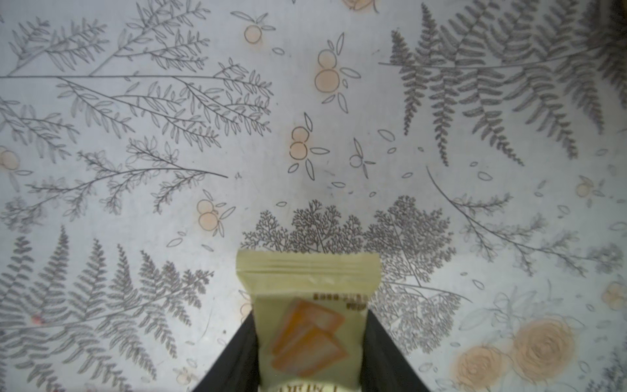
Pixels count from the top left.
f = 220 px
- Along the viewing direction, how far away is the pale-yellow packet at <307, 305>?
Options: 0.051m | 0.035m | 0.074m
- 0.074m
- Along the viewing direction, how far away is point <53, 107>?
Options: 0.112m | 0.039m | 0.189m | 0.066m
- 0.112m
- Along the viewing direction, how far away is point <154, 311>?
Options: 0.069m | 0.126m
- 0.126m
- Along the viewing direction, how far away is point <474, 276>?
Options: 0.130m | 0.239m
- 0.130m
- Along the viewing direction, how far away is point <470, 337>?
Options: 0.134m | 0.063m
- 0.134m
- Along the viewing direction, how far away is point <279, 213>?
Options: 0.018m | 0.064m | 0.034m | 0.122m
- 0.122m
